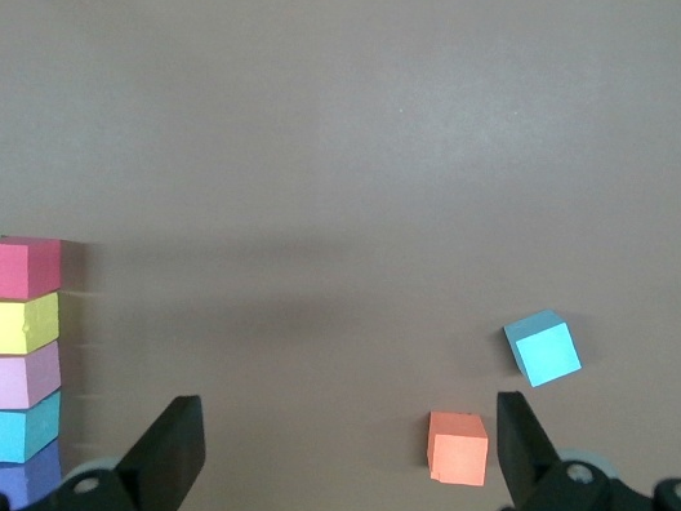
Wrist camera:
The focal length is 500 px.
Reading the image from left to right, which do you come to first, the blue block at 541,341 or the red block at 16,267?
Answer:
the red block
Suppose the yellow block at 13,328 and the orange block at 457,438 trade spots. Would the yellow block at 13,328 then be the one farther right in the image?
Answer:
yes
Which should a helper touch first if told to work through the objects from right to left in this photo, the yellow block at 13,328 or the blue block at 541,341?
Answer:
the blue block
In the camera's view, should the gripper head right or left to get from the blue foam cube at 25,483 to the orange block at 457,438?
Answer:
right
